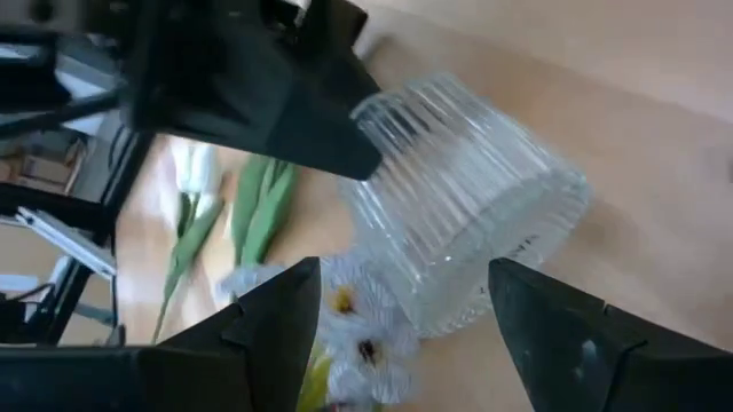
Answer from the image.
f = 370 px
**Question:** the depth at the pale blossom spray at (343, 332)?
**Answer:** Approximately 129 mm.

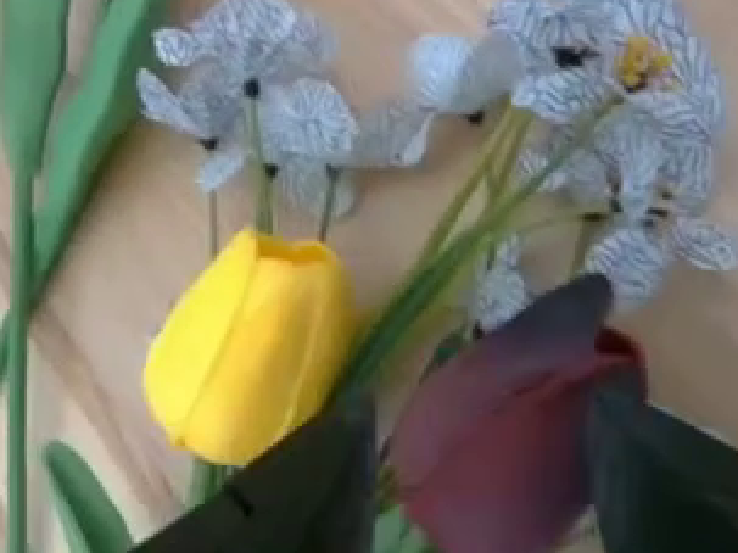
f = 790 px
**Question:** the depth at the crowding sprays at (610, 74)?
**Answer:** Approximately 153 mm.

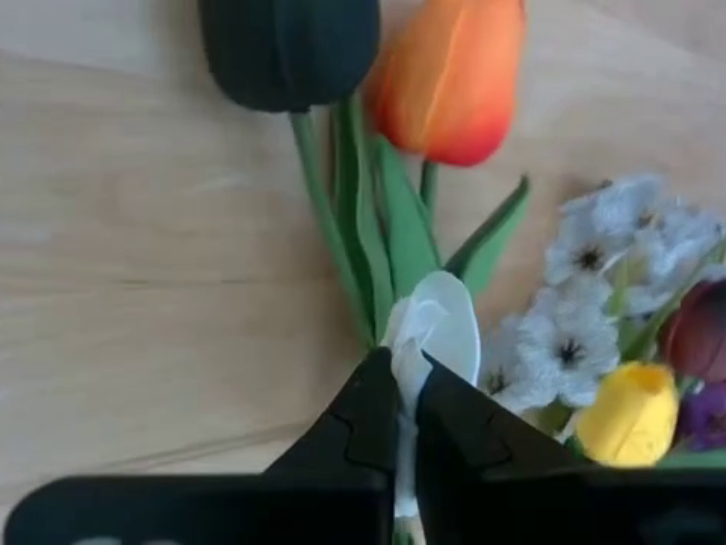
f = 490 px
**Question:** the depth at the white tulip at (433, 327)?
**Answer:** Approximately 111 mm.

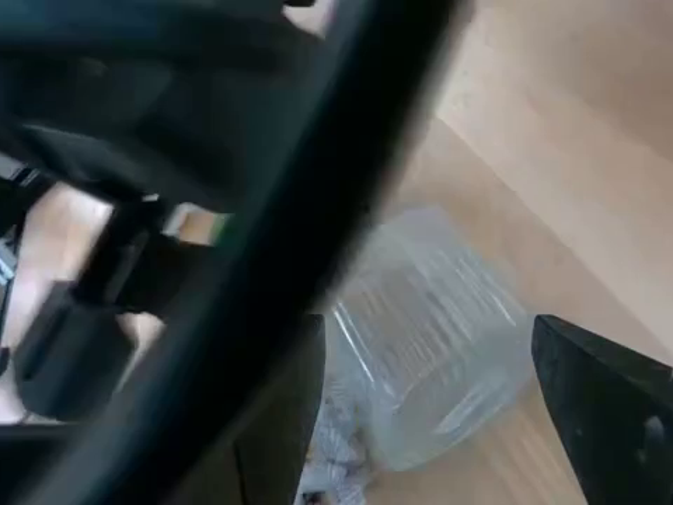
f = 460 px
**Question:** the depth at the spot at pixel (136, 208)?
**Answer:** Approximately 157 mm.

